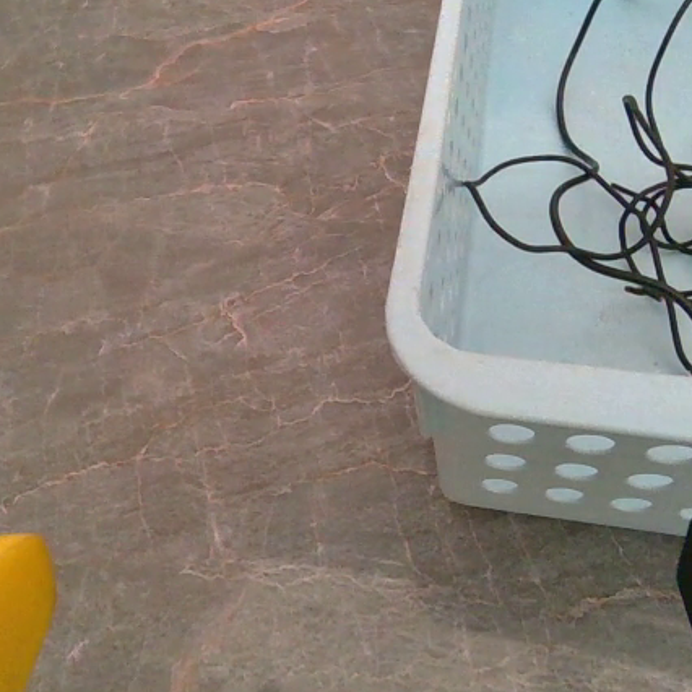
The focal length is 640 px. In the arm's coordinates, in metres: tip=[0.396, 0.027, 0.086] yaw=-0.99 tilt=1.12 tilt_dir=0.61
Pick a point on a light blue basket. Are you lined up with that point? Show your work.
Light blue basket: pixel (577, 410)
Where the gripper would land, going straight down: (387, 651)
Offset right in the picture ≈ 0.032 m
Offset up in the picture ≈ 0.016 m
Picture right, in the arm's axes = (cos(yaw), sin(yaw)) = (cos(-0.99), sin(-0.99)) = (0.549, -0.836)
Picture up, in the arm's axes = (-sin(yaw), cos(yaw)) = (0.836, 0.549)
Move = offset right × picture right + offset up × picture up = 0.032 × (0.549, -0.836) + 0.016 × (0.836, 0.549) = (0.031, -0.018) m
Target = tip + move = (0.396, 0.027) + (0.031, -0.018) = (0.427, 0.009) m
Distance to move = √(0.031² + (-0.018)²) = 0.036 m
Lined up (within 0.02 m)? 0.036 ≥ 0.02, so no
